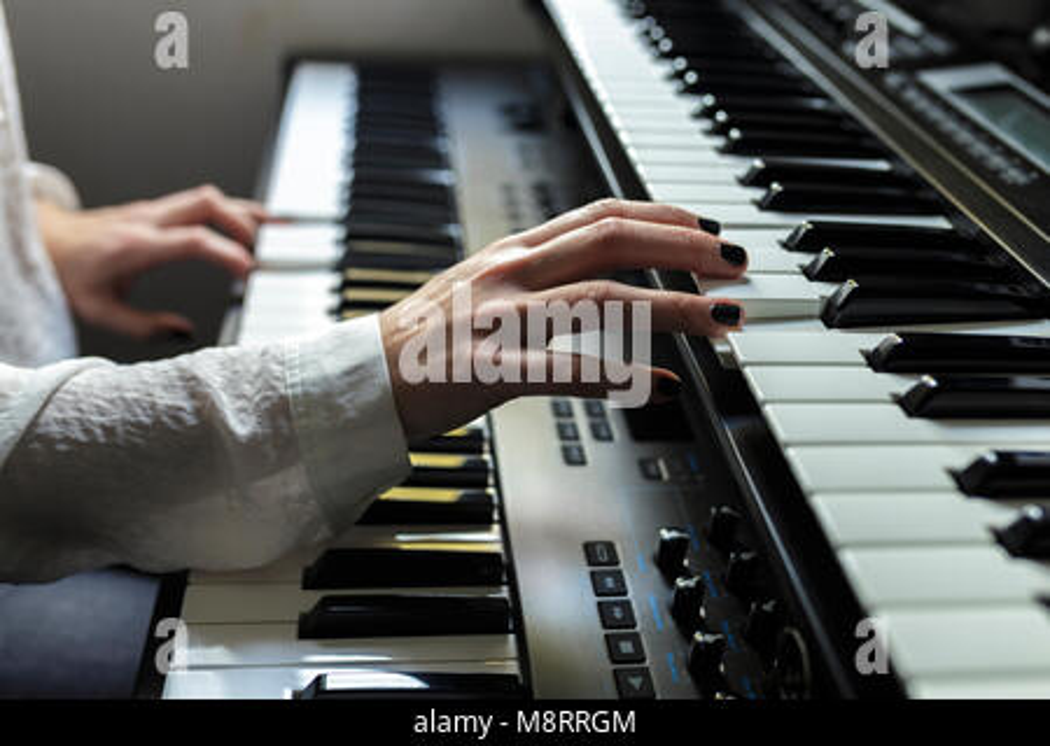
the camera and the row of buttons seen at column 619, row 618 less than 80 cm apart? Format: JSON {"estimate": true}
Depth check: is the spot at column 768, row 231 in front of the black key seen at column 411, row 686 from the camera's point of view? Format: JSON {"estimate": false}
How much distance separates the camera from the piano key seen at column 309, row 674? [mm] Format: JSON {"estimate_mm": 570}
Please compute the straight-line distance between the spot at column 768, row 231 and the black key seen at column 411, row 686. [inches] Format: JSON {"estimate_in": 9.7}
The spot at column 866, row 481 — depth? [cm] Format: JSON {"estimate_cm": 50.1}
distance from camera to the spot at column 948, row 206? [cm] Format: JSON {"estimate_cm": 68.3}
